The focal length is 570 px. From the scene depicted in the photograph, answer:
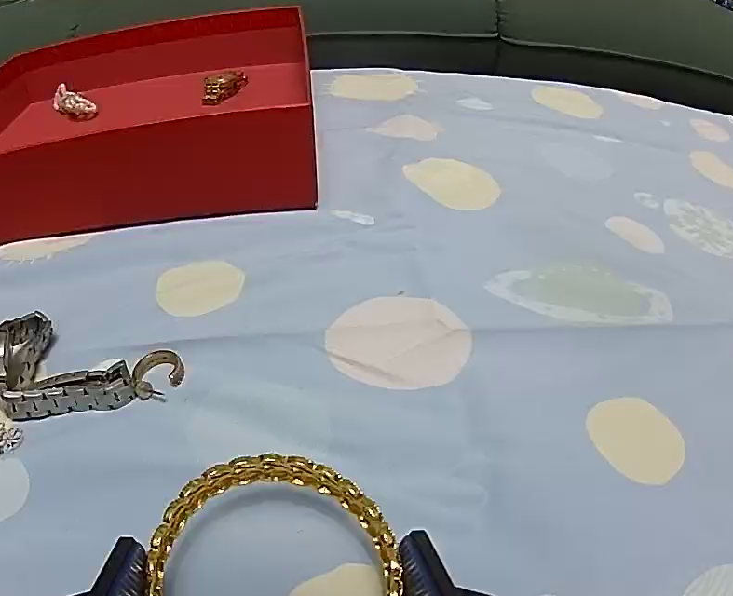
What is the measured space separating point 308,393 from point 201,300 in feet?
0.205

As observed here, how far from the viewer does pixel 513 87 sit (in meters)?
0.394

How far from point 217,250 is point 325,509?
0.128 metres

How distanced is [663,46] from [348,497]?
101.3 cm

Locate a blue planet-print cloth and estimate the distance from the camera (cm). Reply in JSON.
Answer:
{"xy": [594, 370], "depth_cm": 18.3}

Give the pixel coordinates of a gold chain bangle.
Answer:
(278,593)

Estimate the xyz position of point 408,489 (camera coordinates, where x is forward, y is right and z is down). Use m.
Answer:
(0.148, 0.012, 0.051)

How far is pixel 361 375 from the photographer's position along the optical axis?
0.180 m

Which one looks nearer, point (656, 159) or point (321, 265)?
point (321, 265)

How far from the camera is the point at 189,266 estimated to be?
0.223 metres

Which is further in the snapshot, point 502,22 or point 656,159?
point 502,22

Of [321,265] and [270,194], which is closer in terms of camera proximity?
[321,265]

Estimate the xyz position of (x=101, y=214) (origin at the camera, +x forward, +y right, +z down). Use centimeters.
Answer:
(24.2, -11.9, -4.2)

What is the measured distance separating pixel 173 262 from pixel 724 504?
0.221 m

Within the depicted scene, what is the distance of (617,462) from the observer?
0.155 metres

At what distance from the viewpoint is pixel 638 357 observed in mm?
189

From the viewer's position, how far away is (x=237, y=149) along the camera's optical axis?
232 mm

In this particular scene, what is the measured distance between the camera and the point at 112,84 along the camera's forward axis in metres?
0.419

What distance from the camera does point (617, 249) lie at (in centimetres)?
23.9
